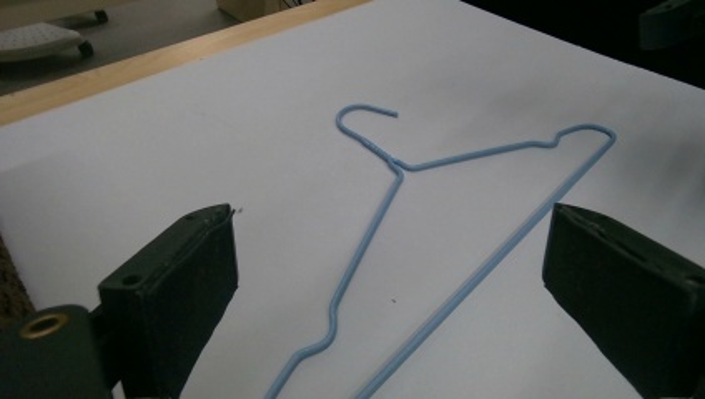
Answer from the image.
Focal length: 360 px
How do the point at (679, 153) and the point at (640, 373) compare, which is closer to the camera?
Answer: The point at (640, 373)
If I'm looking through this camera, how far away is the point at (497, 378)? (Unit: metres)
Answer: 0.198 metres
Estimate how far from the lens the point at (358, 265) is. (Unit: metres)
Answer: 0.242 metres
The point at (260, 117) is how far from the camera? (Unit: metres)
Answer: 0.343 metres
how far is it the point at (358, 265) to the point at (679, 153)
(Unit: metres)
Answer: 0.324 metres
Is the point at (689, 170) out past 0.55 metres from the camera? (yes/no)
Answer: No
